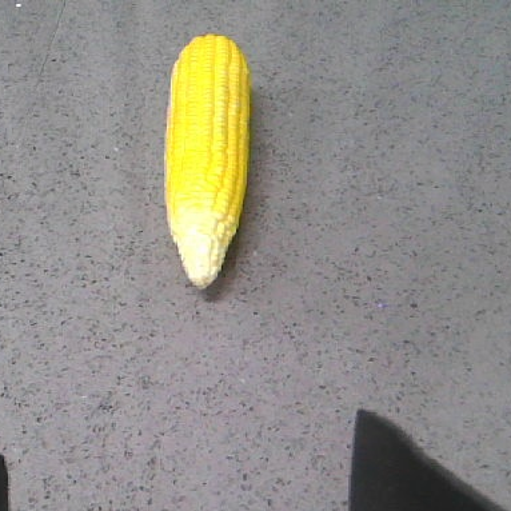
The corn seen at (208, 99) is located 30 cm from the end effector's fingertips.
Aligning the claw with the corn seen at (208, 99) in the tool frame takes 2 cm to the right and 5 cm up.
